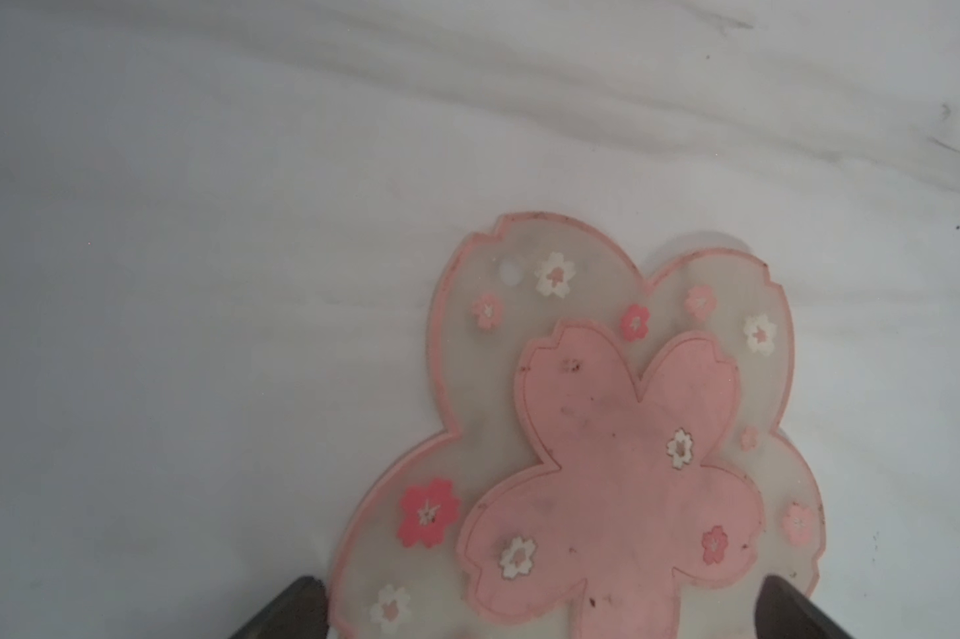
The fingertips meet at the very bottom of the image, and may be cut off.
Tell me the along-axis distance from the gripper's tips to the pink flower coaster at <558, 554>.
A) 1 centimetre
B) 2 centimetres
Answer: B)
